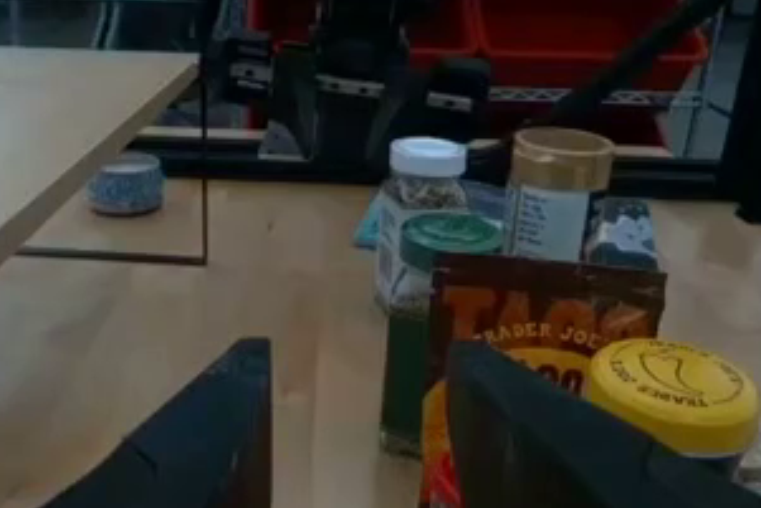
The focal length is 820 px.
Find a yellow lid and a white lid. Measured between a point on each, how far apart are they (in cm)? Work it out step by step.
Yellow lid: at (668, 385), depth ≈ 23.9 cm
White lid: at (431, 157), depth ≈ 46.9 cm
Offset in the image plane ≈ 9.4 cm
Depth offset = 46.9 - 23.9 = 23.0 cm
Distance = √(offset in the image plane² + depth offset²) = √(9.4² + 23.0²) = 24.8 cm
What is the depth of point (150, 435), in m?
0.076
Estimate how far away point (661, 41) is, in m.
0.709
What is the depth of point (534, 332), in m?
0.287
